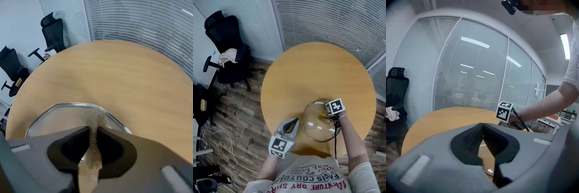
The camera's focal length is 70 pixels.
The camera is separated from the lid at [56, 119] by 6.5 in.
The distance from the camera to the spot at pixel [137, 44] is 15.0 in.
Comparing how far the spot at pixel [88, 79] and the spot at pixel [86, 60] are from the camera, the farther is the spot at pixel [86, 60].
As the crow flies, the lid at [56, 119] to the spot at pixel [88, 79] is 6.4 in.
For the spot at pixel [137, 114] versus the spot at pixel [148, 74], closer to the camera is the spot at pixel [137, 114].
Along the camera's viewing axis, the spot at pixel [45, 100] is 8.0 in out.
From the viewpoint of this photo, the spot at pixel [80, 97] is 7.7 in away.
